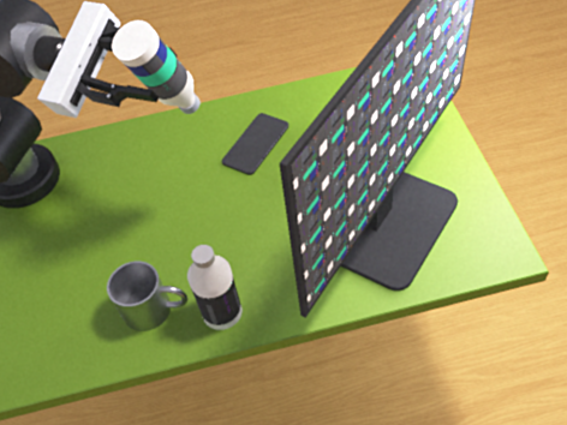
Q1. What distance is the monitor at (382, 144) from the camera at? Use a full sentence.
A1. The monitor at (382, 144) sits 88.4 cm from the camera.

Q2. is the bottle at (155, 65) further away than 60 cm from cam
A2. yes

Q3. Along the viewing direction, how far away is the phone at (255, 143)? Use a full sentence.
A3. In this image, the depth of the phone at (255, 143) is roughly 122.0 cm.

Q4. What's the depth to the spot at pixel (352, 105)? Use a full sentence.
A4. The z-distance from the camera to the spot at pixel (352, 105) is 73.3 cm.

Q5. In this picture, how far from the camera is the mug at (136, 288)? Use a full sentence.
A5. Seen from the camera, the mug at (136, 288) lies at a depth of 104.7 cm.

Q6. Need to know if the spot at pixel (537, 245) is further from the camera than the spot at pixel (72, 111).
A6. yes

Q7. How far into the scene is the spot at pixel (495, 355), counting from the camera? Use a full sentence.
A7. The distance from the camera to the spot at pixel (495, 355) is 162.9 cm.

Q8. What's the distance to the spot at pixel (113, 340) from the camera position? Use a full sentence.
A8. From the lens, the spot at pixel (113, 340) is about 100.8 cm away.

